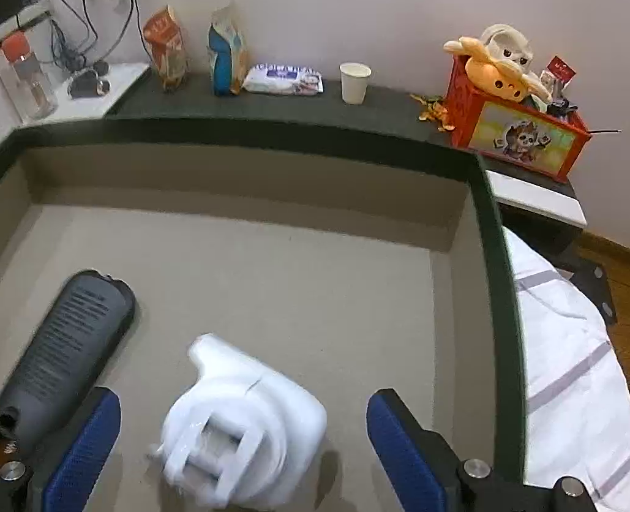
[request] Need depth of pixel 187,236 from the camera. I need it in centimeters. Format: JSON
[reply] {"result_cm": 20.0}
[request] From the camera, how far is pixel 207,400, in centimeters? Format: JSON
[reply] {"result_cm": 9.2}
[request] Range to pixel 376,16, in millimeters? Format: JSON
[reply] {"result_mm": 806}
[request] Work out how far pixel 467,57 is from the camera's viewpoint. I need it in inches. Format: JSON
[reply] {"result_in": 28.0}
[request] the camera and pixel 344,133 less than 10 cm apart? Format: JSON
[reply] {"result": false}
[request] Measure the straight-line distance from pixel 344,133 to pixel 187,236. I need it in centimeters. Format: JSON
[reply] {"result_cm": 10.0}
